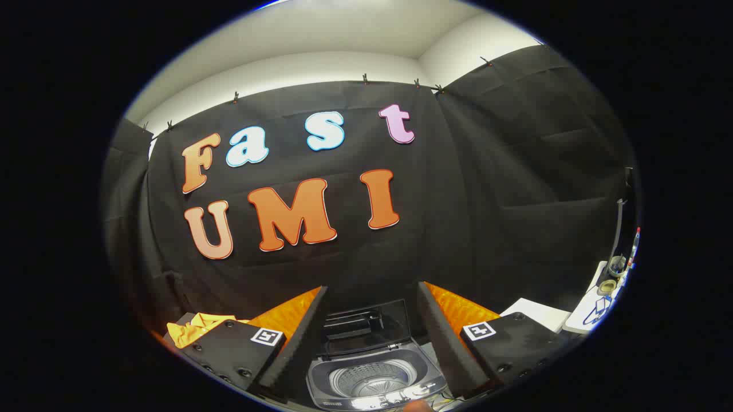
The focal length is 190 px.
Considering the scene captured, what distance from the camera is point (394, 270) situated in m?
0.99

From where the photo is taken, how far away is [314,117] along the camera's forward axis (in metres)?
0.96

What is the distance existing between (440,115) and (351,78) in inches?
31.44

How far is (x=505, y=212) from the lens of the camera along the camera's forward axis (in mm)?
952

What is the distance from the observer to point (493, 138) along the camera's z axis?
38.16 inches

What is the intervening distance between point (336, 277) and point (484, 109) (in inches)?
62.80

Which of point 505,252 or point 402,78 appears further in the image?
point 402,78

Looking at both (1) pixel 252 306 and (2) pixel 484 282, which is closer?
(1) pixel 252 306

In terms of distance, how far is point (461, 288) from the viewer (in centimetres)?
109.7

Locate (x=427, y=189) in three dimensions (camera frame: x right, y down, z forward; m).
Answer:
(0.339, -0.166, 1.099)

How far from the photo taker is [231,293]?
768mm

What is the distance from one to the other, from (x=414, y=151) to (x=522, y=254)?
1015mm

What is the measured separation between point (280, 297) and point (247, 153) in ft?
3.10

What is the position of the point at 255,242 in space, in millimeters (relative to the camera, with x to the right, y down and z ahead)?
(-602, 171, 828)

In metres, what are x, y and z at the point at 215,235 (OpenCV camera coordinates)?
(-0.863, 0.139, 0.767)

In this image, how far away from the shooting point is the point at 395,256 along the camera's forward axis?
1002mm

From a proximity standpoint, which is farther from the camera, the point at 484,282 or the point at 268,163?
the point at 484,282

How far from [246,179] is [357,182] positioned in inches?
24.09

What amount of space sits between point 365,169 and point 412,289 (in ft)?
2.76

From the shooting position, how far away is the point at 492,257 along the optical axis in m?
1.02

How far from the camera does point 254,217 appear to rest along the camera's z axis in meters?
0.83
